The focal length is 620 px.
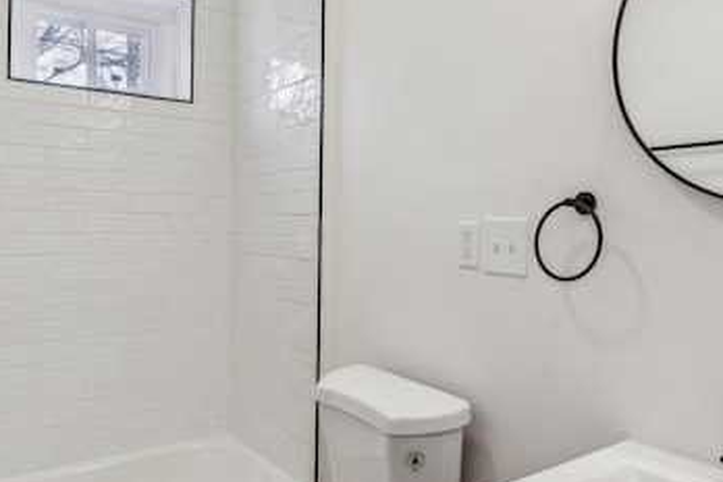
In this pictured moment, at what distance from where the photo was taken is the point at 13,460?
227 centimetres

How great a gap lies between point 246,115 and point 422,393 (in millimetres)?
1503

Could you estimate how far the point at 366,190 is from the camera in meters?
1.94

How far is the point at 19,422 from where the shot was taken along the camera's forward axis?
89.7 inches

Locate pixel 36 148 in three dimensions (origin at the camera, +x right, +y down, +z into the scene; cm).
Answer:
(-121, -35, 228)

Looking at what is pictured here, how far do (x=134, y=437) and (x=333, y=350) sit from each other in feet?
3.36

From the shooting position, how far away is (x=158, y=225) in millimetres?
2543

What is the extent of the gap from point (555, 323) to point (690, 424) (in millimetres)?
329

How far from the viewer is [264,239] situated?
2.45 metres

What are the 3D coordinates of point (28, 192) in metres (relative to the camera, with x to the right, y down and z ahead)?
(-1.23, -0.18, 2.27)

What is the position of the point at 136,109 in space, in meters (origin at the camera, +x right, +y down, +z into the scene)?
(-0.91, -0.53, 2.47)

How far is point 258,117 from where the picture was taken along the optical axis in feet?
8.20

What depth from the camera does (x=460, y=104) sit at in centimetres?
159

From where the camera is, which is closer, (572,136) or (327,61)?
(572,136)

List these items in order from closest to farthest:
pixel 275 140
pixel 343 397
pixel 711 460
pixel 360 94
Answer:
pixel 711 460, pixel 343 397, pixel 360 94, pixel 275 140

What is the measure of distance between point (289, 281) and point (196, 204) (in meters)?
0.63

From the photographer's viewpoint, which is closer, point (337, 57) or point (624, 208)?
point (624, 208)

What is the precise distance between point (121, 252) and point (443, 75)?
4.98ft

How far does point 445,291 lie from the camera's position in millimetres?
1652

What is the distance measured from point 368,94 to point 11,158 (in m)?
1.34

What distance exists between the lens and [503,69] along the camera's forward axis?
1.48 metres

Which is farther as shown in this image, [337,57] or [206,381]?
[206,381]

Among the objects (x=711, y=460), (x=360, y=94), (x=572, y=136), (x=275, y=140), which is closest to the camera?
(x=711, y=460)
